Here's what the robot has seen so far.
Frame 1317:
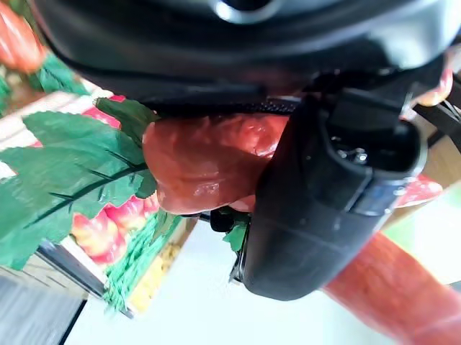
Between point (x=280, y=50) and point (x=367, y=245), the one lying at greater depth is point (x=367, y=245).
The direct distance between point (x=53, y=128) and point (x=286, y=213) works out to 3.9 inches.
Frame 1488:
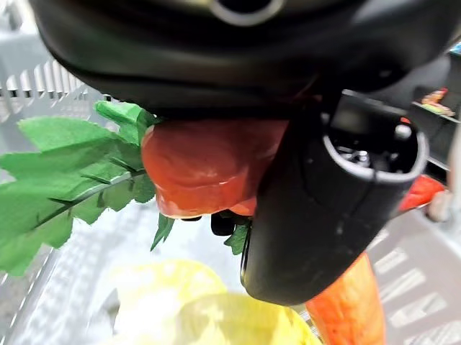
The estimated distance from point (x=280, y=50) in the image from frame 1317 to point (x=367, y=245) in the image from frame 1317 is 3.4 inches.
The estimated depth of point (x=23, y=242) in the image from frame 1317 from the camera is 3.2 inches.
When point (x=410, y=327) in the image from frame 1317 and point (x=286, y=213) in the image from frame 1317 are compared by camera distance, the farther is point (x=410, y=327) in the image from frame 1317.
